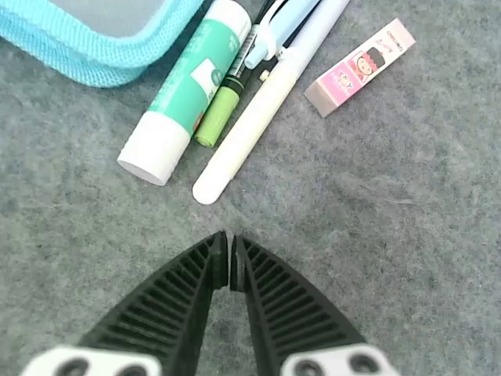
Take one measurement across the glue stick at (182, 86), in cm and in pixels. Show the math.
Physical span ≈ 1.9 cm
Edges: (166, 78), (210, 102)
Span in pixels = √((210 − 166)² + (102 − 78)²) = 50 px
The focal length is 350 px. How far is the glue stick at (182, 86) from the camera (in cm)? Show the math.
Depth = focal length × physical span ÷ span in pixels = 350 × 1.9 ÷ 50 = 13.3 cm
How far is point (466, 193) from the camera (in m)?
0.189
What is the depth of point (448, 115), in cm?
19.5
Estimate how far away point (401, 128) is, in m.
0.185
